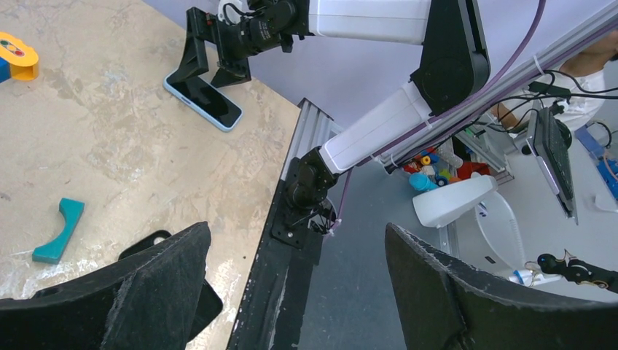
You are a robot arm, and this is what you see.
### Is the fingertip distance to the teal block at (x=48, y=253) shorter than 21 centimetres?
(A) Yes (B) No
B

